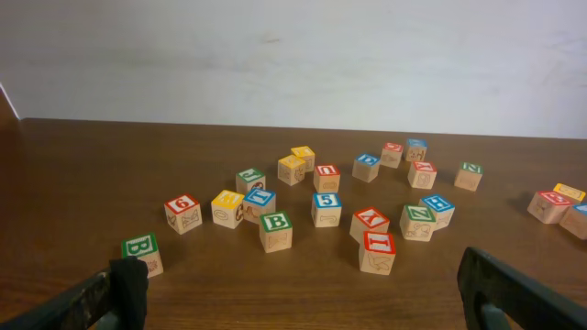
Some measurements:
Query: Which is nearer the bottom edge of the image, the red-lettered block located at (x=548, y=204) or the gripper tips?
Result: The gripper tips are nearer the bottom of the image than the red-lettered block located at (x=548, y=204).
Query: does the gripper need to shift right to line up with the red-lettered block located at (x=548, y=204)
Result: yes
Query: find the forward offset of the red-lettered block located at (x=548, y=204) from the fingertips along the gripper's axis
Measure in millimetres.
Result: It's 252 millimetres.
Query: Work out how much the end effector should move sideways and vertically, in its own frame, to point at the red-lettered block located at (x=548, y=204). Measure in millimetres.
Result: Move the gripper 332 millimetres to the right and 142 millimetres down.
